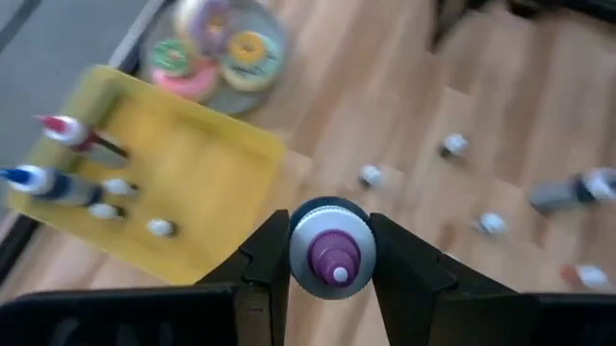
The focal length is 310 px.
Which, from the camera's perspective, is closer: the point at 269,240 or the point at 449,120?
the point at 269,240

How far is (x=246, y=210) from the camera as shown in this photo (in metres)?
0.391

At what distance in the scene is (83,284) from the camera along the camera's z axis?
36.6 centimetres

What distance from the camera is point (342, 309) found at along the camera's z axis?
1.194 ft

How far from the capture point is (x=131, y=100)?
1.386ft

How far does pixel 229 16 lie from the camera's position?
0.381 meters

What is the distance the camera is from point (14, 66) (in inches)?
52.38

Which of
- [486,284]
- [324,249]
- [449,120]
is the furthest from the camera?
[449,120]

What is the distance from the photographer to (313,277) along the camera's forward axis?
89 mm

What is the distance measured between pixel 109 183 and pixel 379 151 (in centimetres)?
32.9

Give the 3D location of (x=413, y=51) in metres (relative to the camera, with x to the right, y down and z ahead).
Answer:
(0.151, -0.182, 0.454)

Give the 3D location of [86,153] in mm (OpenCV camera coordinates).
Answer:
(-246, -25, 339)

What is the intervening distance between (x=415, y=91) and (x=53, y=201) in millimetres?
461

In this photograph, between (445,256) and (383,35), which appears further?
(383,35)

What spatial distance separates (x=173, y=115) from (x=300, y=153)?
0.180 metres

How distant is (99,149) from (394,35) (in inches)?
16.49

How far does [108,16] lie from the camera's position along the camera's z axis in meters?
1.396

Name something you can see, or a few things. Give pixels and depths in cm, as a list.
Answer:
- purple-tipped food coloring bottle (332, 259): 8.2 cm
